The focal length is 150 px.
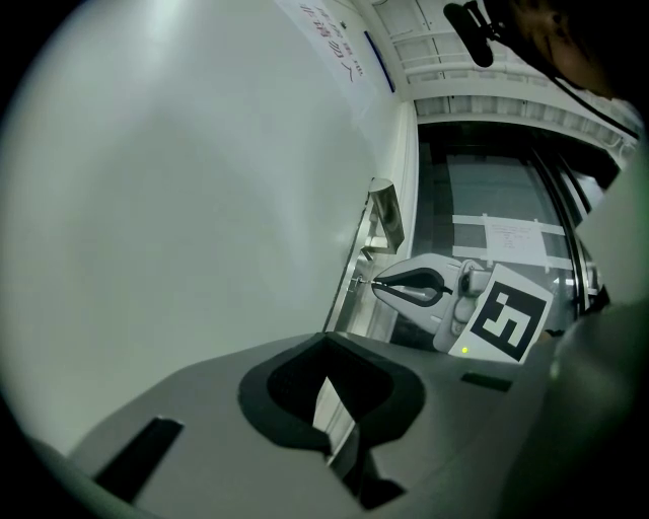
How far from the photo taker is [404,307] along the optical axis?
0.572 feet

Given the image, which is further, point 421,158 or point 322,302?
point 421,158

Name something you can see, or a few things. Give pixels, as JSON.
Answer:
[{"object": "paper sheet", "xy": [511, 236]}]

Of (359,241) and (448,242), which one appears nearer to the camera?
(359,241)

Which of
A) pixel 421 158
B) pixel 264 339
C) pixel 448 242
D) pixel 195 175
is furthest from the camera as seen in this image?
pixel 421 158

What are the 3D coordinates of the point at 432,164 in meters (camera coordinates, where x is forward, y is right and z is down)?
(0.755, 0.678, -0.590)

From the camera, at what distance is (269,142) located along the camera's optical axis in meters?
0.103

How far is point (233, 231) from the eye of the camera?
9.5 cm

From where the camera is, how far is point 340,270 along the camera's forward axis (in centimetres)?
21.7

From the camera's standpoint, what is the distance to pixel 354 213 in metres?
0.231

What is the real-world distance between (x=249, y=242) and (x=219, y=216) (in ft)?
0.094

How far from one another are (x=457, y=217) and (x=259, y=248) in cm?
86.5

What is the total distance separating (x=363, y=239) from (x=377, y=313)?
14.0 cm

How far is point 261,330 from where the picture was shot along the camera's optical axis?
0.120m

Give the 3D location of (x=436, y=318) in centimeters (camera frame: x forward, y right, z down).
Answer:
(14.7, 12.9, 7.0)

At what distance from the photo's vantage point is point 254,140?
93mm

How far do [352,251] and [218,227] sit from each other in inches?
7.30

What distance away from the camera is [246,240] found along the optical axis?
0.340ft
